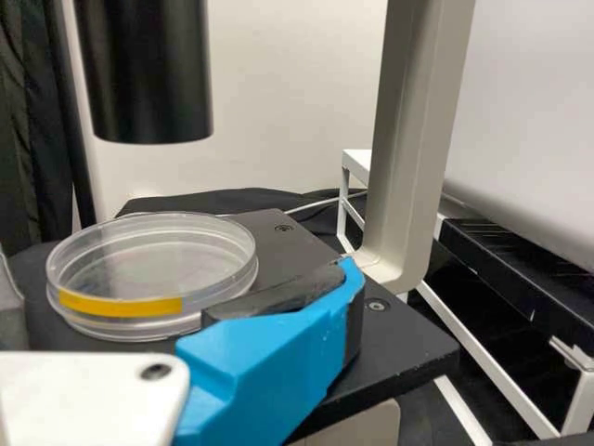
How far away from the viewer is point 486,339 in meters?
0.347

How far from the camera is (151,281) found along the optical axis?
174mm

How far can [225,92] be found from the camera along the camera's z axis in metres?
0.866

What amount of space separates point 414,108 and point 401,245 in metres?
0.079

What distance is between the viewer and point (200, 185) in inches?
36.72

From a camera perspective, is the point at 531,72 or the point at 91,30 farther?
the point at 531,72

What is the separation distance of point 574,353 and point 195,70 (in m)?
0.240

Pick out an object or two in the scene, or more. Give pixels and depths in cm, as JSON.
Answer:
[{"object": "dark cylinder", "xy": [149, 75], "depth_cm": 13.8}, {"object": "petri dish", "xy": [153, 269], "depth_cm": 18.2}]

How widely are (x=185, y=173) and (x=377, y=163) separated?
73.0cm

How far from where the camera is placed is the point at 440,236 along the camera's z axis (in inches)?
14.80

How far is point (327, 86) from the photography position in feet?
2.951

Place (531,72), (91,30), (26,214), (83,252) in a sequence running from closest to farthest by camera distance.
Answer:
1. (91,30)
2. (83,252)
3. (531,72)
4. (26,214)

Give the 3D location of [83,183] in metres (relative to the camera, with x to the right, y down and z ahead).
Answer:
(-0.422, -0.072, 0.841)

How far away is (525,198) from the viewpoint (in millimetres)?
277

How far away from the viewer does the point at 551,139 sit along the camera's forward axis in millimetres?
257

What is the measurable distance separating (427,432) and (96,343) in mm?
284

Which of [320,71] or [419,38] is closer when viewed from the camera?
[419,38]

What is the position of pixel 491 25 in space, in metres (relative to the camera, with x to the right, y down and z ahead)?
(0.142, -0.139, 0.302)
